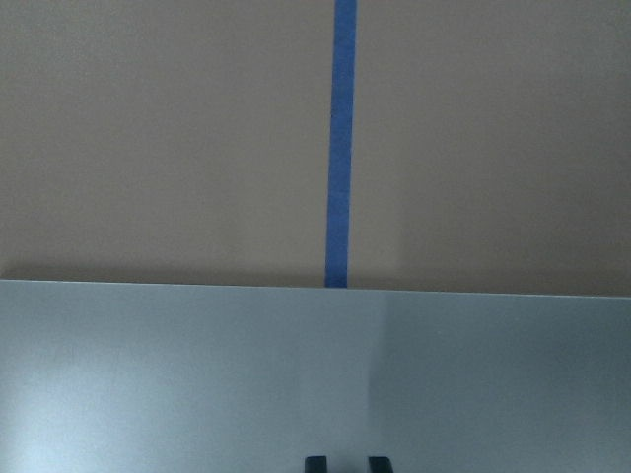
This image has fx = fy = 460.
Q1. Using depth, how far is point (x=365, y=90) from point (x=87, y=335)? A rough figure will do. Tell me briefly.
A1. About 16 cm, straight-line.

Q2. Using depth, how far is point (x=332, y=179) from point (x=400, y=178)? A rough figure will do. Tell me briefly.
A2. About 3 cm, straight-line.

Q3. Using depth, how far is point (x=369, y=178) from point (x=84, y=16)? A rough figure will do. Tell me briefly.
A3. About 15 cm, straight-line.

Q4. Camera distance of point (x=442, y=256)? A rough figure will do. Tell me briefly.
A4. Looks like 21 cm.

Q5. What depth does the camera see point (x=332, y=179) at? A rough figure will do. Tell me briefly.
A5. It's roughly 21 cm from the lens.

